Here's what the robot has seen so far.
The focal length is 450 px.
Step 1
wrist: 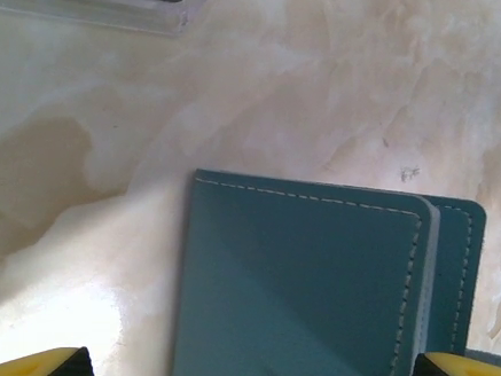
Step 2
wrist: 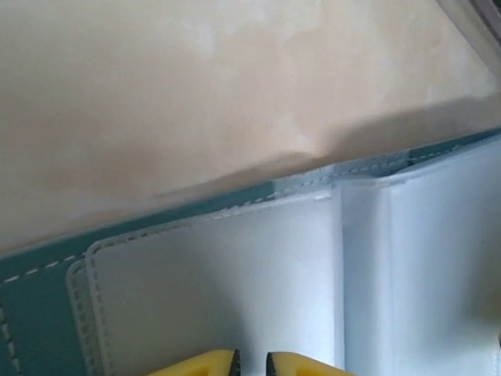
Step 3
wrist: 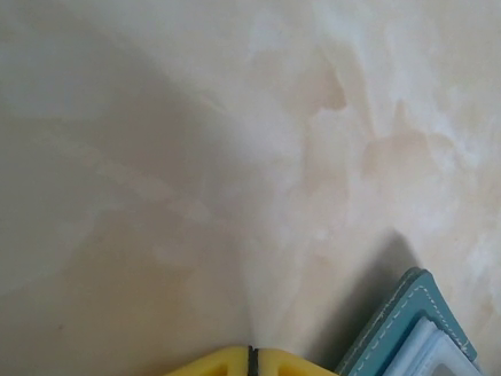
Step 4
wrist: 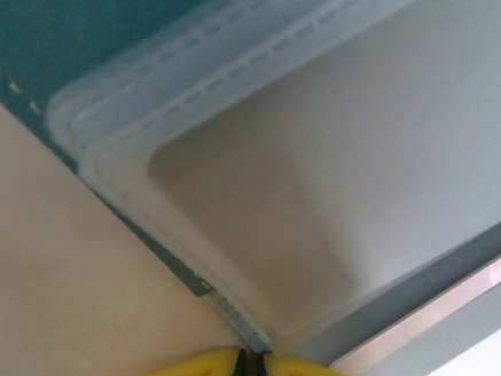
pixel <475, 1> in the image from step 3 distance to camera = 110 millimetres
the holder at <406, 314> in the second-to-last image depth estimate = 106 millimetres
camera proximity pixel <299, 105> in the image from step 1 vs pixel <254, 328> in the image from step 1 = pixel <254, 328> in the image from step 1
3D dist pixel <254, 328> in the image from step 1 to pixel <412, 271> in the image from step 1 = 46 millimetres
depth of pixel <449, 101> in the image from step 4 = 84 millimetres
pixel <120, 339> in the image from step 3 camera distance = 76 millimetres
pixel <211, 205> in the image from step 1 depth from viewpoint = 131 millimetres
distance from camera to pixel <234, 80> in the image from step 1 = 144 millimetres
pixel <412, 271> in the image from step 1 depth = 95 millimetres
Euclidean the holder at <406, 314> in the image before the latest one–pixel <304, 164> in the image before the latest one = 46 millimetres
